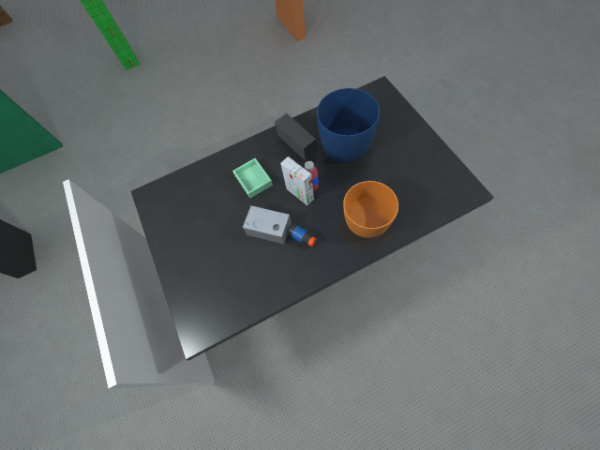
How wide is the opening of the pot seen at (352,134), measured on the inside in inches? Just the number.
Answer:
8
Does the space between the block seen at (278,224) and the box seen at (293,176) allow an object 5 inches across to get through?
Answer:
No
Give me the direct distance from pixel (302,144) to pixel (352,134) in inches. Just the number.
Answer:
8
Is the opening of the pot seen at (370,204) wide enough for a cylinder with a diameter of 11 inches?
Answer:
No
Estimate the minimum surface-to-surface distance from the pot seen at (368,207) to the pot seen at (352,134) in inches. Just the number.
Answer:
5
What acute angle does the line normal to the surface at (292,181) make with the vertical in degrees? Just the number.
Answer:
90
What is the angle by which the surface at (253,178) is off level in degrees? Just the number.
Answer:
0
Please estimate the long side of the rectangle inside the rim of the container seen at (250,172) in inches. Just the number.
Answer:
4
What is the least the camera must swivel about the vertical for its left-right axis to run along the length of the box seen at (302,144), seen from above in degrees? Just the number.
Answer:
50
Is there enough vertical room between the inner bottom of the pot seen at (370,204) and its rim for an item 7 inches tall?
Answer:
No
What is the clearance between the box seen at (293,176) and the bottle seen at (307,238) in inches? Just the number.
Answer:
3
